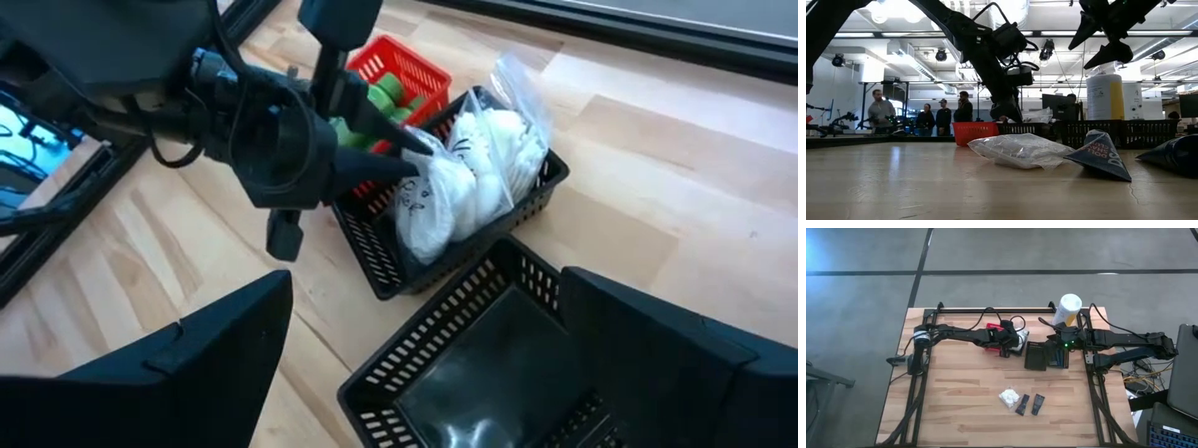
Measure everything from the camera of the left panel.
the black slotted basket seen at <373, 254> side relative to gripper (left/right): left
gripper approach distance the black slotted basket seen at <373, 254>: 19 centimeters
